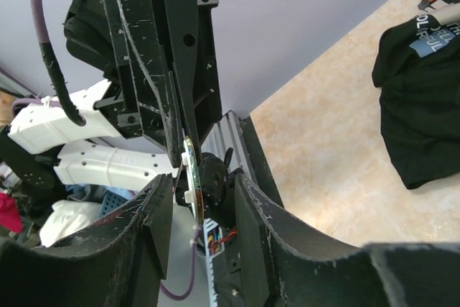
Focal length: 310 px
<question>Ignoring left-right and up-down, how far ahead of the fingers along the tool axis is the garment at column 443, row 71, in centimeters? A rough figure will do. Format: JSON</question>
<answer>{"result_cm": 22}</answer>
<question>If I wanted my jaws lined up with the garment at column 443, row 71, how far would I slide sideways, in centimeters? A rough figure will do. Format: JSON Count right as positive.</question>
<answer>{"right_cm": 29}</answer>
